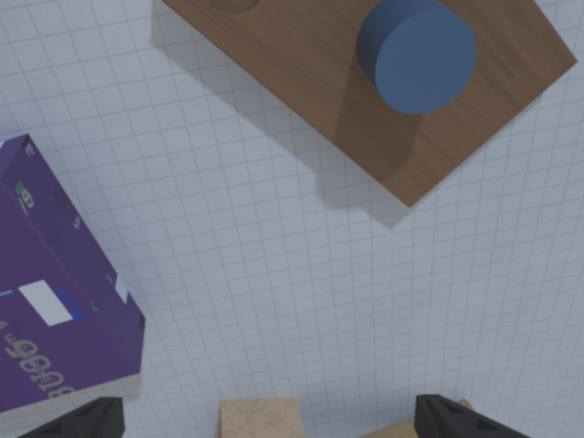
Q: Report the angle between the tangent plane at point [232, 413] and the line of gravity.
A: roughly 0°
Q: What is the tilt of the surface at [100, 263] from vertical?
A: roughly 0°
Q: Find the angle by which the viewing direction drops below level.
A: roughly 55°
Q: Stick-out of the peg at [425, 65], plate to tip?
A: roughly 23 mm
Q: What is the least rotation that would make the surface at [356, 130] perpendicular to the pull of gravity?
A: roughly 0°
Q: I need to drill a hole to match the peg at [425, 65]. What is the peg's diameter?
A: roughly 30 mm
